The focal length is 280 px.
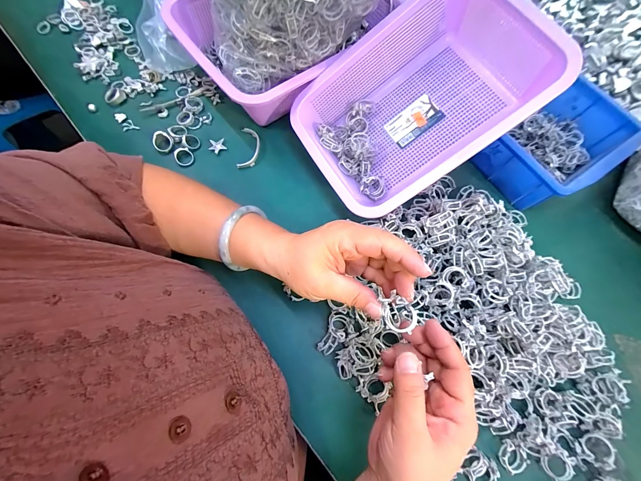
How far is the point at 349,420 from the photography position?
291mm

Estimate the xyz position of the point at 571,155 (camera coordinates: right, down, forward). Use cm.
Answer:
(34.6, -11.7, 38.3)

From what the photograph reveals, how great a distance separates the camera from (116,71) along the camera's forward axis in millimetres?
417

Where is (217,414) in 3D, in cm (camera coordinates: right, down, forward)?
(-7.1, 12.0, 19.1)

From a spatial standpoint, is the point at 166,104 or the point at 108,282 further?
the point at 166,104

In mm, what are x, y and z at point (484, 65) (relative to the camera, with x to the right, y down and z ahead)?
(205, -219, 348)

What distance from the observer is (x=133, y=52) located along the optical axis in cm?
42.6

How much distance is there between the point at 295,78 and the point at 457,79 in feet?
0.693

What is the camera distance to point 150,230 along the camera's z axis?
255 millimetres

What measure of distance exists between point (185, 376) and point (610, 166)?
498 mm

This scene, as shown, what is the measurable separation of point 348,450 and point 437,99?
0.427 m

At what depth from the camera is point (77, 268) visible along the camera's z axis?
17.9 centimetres

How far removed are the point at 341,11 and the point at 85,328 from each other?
0.367m

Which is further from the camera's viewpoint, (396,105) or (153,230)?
(396,105)

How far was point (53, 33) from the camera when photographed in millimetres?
433

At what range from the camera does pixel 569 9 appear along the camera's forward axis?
1.695 ft

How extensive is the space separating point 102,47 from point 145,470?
55.5 centimetres

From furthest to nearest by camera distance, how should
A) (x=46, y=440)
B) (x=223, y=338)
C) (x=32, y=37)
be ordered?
1. (x=32, y=37)
2. (x=223, y=338)
3. (x=46, y=440)

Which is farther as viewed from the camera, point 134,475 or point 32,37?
point 32,37

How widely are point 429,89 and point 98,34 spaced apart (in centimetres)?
50.3

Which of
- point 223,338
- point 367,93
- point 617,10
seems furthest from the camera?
point 617,10

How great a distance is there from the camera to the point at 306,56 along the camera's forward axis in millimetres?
332

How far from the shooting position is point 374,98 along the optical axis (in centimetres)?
38.8
